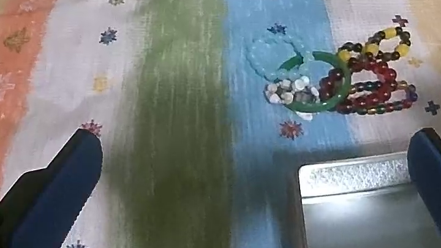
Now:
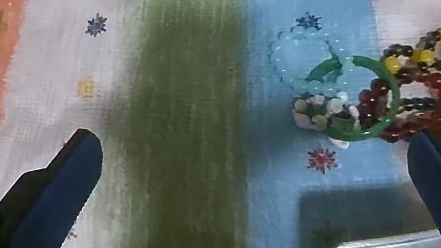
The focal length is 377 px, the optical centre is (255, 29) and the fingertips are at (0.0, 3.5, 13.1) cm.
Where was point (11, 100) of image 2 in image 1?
[35, 95]
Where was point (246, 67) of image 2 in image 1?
[229, 63]
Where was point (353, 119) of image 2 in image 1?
[314, 96]
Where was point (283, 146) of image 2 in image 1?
[259, 119]
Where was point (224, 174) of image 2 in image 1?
[214, 139]
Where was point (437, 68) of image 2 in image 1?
[382, 59]
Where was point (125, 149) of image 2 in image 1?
[134, 124]
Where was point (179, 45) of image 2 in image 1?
[177, 48]
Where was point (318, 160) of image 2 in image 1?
[288, 130]
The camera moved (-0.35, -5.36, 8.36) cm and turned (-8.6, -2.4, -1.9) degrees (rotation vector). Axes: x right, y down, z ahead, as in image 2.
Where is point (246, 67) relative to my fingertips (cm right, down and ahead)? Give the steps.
In image 1: (229, 63)
Lens distortion: small
Without the rotation = (229, 63) rotated by (8.6, 2.4, 1.9) degrees = (245, 6)
Parallax in y = 6 - 67 = -61 px
Pixels from centre = 6 - 29 = -23 px
Depth = (focal length × move down - pixels from centre × move ahead) / parallax = (377 × (-5.36) - (-23) × 8.36) / (-61) = (-2020.72 - (-192.28)) / (-61) = -1828.44 / (-61) = 30.0 cm
Right of the camera = (x - centre x) × depth / focal length = (246 - 255) × 30.0 / 377 = -0.7 cm
Down from the camera = (y - centre y) × depth / focal length = (67 - 29) × 30.0 / 377 = 3.0 cm
Offset = (right, down, depth) - fingertips = (-0.7, 3.0, 30.0) - (0.0, 3.5, 13.1) = (-0.7, -0.5, 16.9) cm
Is that point where the fingertips would close? no
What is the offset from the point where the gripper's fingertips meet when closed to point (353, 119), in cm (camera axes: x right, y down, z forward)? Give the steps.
In image 1: (314, 96)
Lens distortion: small
Without the rotation = (314, 96) rotated by (8.6, 2.4, 1.9) degrees = (328, 41)
Parallax in y = 41 - 119 = -78 px
Pixels from centre = 41 - 29 = 12 px
Depth = (focal length × move down - pixels from centre × move ahead) / parallax = (377 × (-5.36) - 12 × 8.36) / (-78) = (-2020.72 - 100.32) / (-78) = -2121.04 / (-78) = 27.2 cm
Right of the camera ≈ 7.4 cm
Down from the camera ≈ 6.8 cm
Offset = (right, down, depth) - fingertips = (7.4, 6.8, 27.2) - (0.0, 3.5, 13.1) = (7.4, 3.3, 14.1) cm
Is that point where the fingertips would close? no
